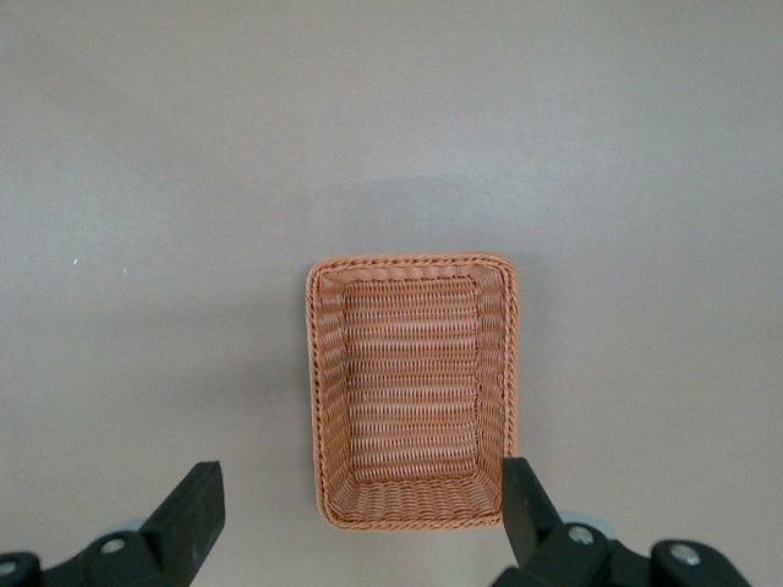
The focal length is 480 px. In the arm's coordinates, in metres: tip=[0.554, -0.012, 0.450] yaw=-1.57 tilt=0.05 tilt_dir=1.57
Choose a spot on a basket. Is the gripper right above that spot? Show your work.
Basket: at (411, 333)
Spot straight below the gripper: (400, 302)
Error right in the image ≈ 0.015 m
Error up in the image ≈ -0.039 m
Image right, in the arm's axes = (cos(yaw), sin(yaw)) = (cos(-1.57), sin(-1.57)) = (0.001, -1.000)
Image up, in the arm's axes = (-sin(yaw), cos(yaw)) = (1.000, 0.001)
Move = error right × image right + error up × image up = 0.015 × (0.001, -1.000) + (-0.039) × (1.000, 0.001) = (-0.039, -0.015) m
Goal = tip + move = (0.554, -0.012) + (-0.039, -0.015) = (0.515, -0.027) m
Length of the move = √((-0.039)² + (-0.015)²) = 0.042 m
Lined up (within 0.02 m)? 0.042 ≥ 0.02, so no
